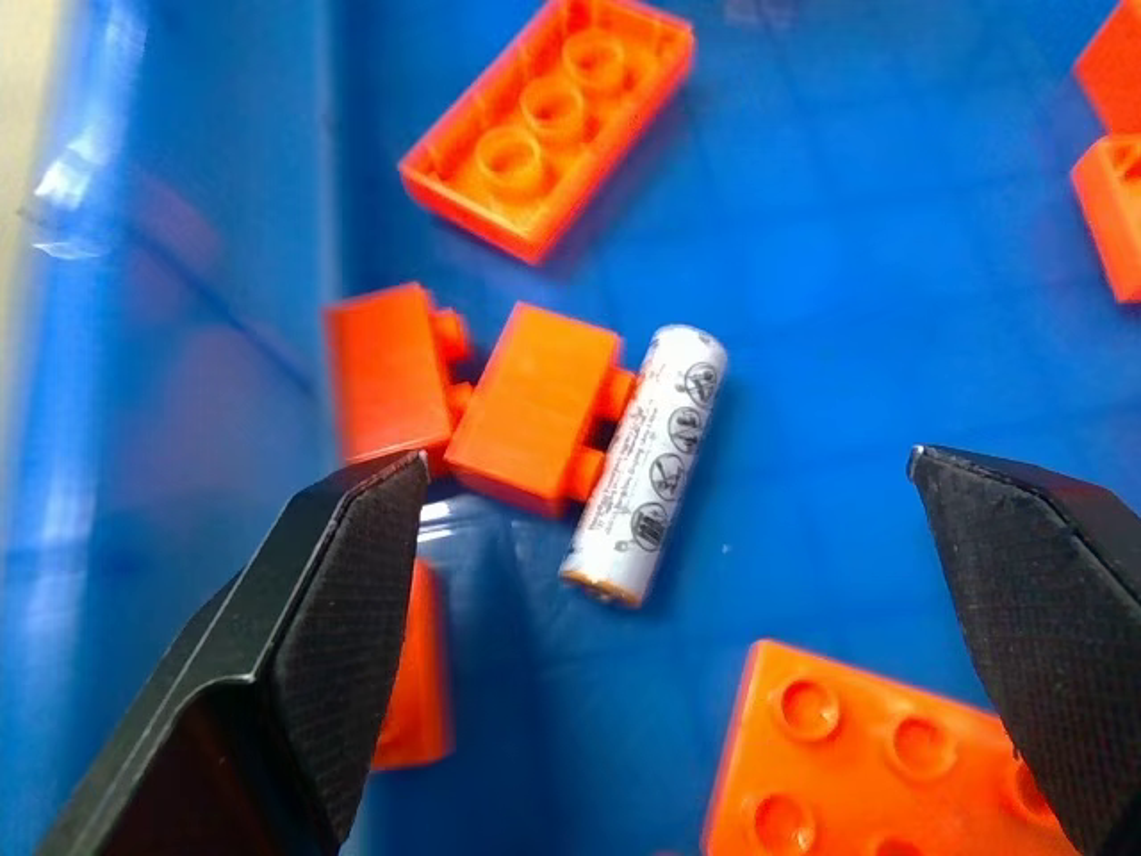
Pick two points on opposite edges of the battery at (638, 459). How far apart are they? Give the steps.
True span ≈ 1.3 cm
Edge pixels: (610, 448), (686, 479)
Span in the image = √((686 − 610)² + (479 − 448)²) = 82 px
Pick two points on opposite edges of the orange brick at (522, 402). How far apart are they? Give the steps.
True span ≈ 2.0 cm
Edge pixels: (479, 385), (591, 430)
Span in the image = √((591 − 479)² + (430 − 385)²) = 121 px
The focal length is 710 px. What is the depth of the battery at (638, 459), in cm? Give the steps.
Distance = focal length × true span / span in the image = 710 × 1.3 / 82 = 11.3 cm
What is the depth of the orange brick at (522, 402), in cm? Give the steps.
Distance = focal length × true span / span in the image = 710 × 2.0 / 121 = 11.7 cm
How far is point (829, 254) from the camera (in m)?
0.14
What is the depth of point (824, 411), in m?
0.13
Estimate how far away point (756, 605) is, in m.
0.12
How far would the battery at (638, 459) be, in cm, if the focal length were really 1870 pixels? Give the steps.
Distance = focal length × true span / span in the image = 1870 × 1.3 / 82 = 29.6 cm
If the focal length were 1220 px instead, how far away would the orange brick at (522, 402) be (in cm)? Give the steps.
Distance = focal length × true span / span in the image = 1220 × 2.0 / 121 = 20.2 cm
